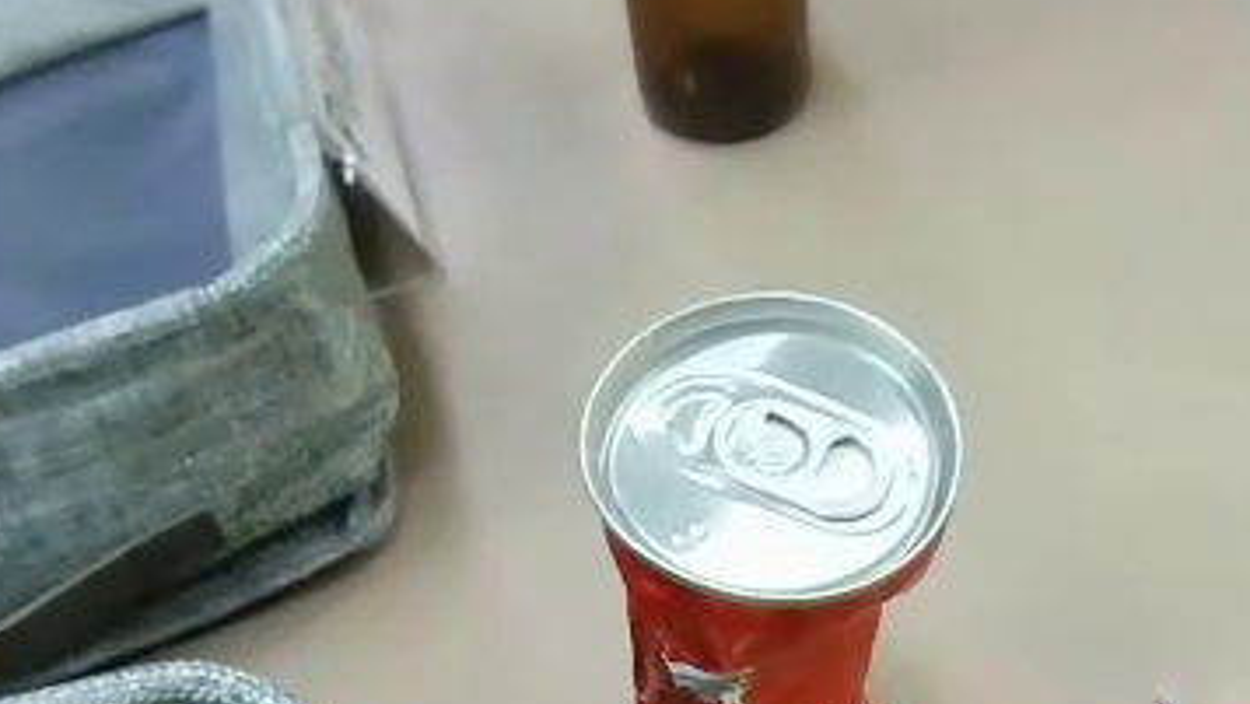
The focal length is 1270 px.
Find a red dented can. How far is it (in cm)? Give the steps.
Pixel: (772, 443)
Edges: (633, 616), (929, 560)
Size in pixels = √((929 − 633)² + (616 − 560)²) = 301 px
True size ≈ 4.2 cm
Depth = focal length × true size ÷ size in pixels = 1270 × 4.2 ÷ 301 = 17.7 cm
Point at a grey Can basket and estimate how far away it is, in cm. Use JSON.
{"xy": [47, 506], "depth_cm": 23.1}
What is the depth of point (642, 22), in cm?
35.1
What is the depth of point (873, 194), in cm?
36.2
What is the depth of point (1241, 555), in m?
0.291
